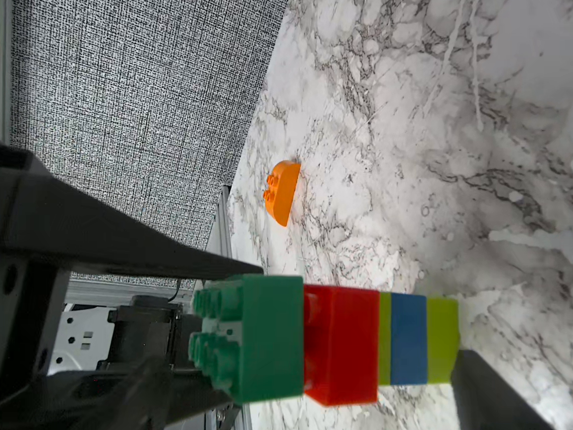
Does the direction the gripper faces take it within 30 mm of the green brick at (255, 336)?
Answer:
Yep
